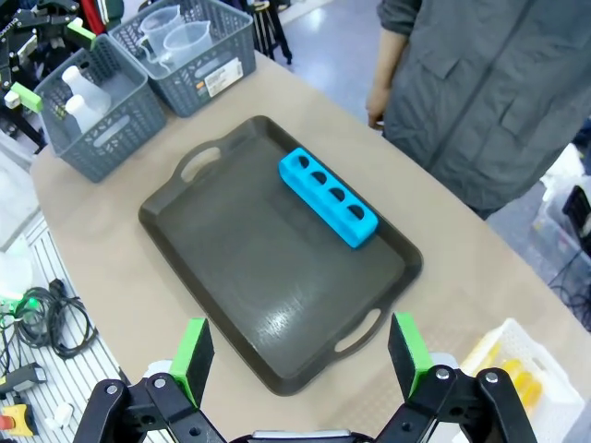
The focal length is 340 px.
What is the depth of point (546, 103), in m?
0.37
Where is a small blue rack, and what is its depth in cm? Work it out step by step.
Location: (325, 194)
Opposite edges: (286, 156), (369, 236)
Size in pixels = √((369 − 286)² + (236 − 156)²) = 115 px
Actual size ≈ 17.1 cm
Depth = focal length × actual size / size in pixels = 340 × 17.1 / 115 = 50.6 cm
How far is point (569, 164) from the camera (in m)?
1.36
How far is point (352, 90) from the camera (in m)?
1.80
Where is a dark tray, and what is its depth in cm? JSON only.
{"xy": [283, 288], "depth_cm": 48.5}
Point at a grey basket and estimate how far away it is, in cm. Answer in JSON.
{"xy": [95, 151], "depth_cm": 53.3}
